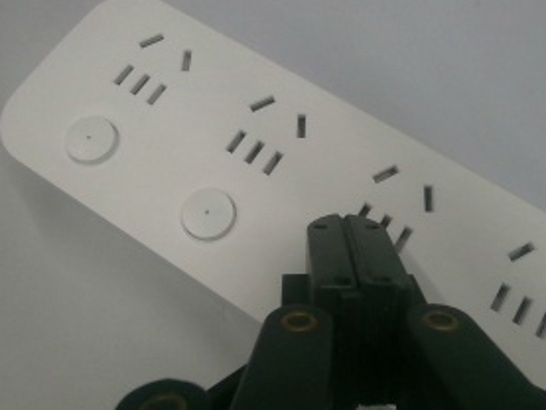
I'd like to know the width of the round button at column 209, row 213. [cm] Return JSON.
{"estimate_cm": 1.5}
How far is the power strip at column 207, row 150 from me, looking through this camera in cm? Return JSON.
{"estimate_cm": 12.4}
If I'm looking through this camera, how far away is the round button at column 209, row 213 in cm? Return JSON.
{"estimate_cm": 11.7}
